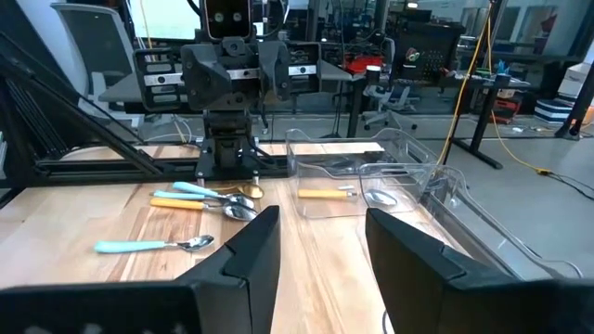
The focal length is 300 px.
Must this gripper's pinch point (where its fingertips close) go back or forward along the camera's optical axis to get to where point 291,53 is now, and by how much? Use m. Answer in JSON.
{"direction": "forward", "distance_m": 0.218}

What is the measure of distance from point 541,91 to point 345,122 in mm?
2753

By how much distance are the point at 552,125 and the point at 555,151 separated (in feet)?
2.108

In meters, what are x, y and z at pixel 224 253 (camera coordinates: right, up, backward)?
(-0.018, -0.020, -0.068)

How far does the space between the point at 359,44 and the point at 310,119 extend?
113.6cm

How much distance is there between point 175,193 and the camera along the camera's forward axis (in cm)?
54.2

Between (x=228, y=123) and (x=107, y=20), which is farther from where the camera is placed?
(x=107, y=20)

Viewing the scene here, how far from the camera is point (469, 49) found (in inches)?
94.39

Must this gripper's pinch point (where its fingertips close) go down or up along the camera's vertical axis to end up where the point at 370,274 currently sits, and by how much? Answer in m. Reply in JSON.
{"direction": "down", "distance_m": 0.129}

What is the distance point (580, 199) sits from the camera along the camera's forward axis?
240.3 cm

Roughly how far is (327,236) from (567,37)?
5.030 metres

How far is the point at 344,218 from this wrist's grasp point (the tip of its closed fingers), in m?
0.424

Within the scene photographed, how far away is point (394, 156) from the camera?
2.183ft

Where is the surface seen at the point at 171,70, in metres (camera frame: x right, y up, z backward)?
(-0.131, 0.095, -0.297)

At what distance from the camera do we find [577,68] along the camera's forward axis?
3599 mm

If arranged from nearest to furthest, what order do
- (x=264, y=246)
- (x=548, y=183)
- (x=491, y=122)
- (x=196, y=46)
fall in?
(x=264, y=246) < (x=196, y=46) < (x=548, y=183) < (x=491, y=122)

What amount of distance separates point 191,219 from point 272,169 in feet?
0.671

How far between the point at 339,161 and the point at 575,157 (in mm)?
3815

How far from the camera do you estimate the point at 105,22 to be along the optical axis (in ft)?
5.654

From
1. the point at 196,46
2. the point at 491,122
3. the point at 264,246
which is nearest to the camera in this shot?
the point at 264,246

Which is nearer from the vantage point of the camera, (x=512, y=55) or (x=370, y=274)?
(x=370, y=274)

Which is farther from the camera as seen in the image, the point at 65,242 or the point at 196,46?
the point at 65,242

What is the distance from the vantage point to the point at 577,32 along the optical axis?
3.757 metres

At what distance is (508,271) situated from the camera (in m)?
0.408

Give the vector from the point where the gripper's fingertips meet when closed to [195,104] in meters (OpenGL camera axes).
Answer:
(-0.113, 0.077, -0.176)

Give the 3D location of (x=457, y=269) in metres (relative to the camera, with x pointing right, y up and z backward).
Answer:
(0.033, -0.022, -0.063)

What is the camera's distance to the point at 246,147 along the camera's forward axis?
0.656 metres
